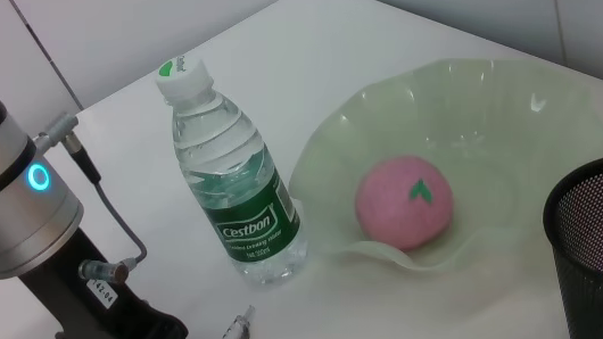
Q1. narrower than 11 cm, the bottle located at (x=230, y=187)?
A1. Yes

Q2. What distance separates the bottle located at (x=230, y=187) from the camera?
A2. About 45.1 cm

